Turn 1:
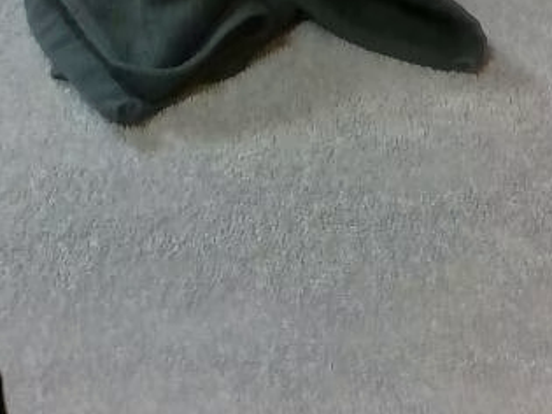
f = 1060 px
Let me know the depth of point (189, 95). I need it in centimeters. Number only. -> 49.5
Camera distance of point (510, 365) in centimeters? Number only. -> 37.6
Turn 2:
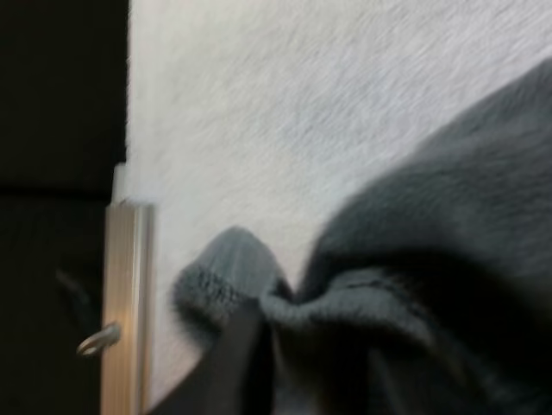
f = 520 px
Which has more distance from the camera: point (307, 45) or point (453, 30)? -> point (307, 45)
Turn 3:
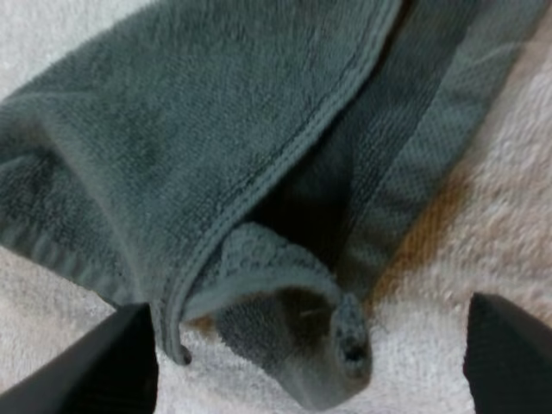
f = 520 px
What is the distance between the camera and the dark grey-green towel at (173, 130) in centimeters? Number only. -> 20.1
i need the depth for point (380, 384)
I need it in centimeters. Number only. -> 20.1
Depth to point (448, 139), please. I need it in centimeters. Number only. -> 18.2
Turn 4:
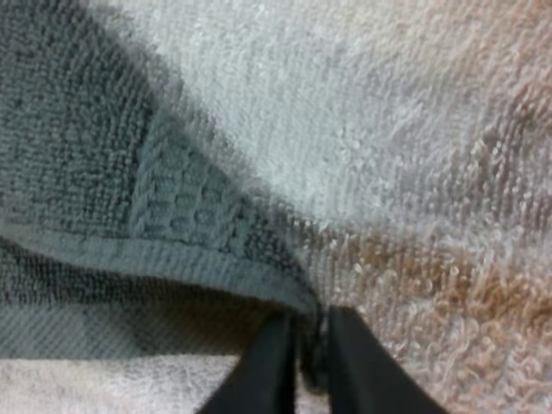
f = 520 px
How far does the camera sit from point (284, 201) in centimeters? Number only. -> 14.0
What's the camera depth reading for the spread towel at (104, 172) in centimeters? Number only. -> 13.8
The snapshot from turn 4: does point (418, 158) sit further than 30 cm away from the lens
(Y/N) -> N
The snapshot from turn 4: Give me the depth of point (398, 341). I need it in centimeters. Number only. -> 13.8
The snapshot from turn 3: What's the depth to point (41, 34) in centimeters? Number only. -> 26.6
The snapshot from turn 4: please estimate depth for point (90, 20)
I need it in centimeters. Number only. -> 14.2
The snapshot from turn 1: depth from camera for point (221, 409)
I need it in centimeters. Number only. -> 37.8
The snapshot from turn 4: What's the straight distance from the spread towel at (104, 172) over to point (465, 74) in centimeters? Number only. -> 9.3
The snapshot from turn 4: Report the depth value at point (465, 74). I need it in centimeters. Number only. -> 12.3
